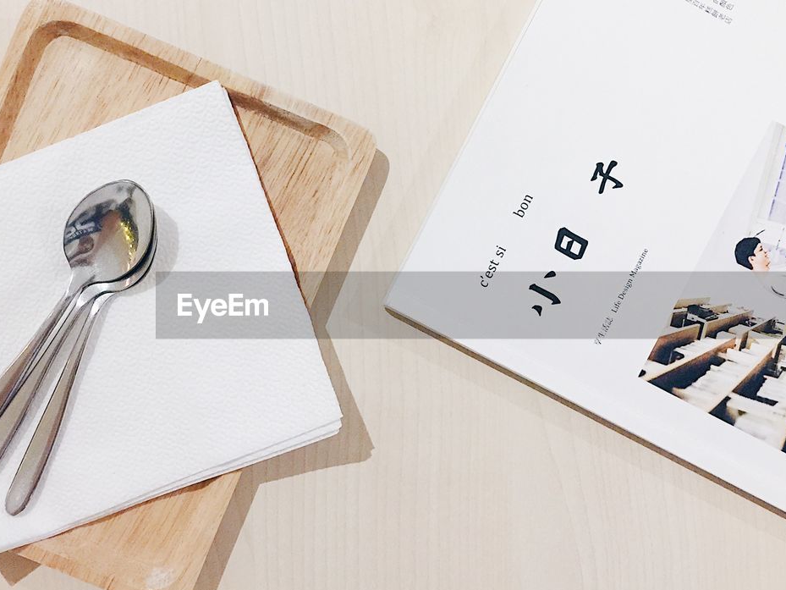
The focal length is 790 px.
Input: Tell me the distance from the viewpoint to the spoon handle at (50, 421). (in cm) Digits only.
Output: 30.3
Input: Measure longest side of the spoon handle at (50, 421). (in cm) Digits only.
Output: 9.2
Input: Could you work out the distance between the metal spoon at (44, 365) and the spoon handle at (50, 421)? (in cm) Digits only.
Output: 2.2
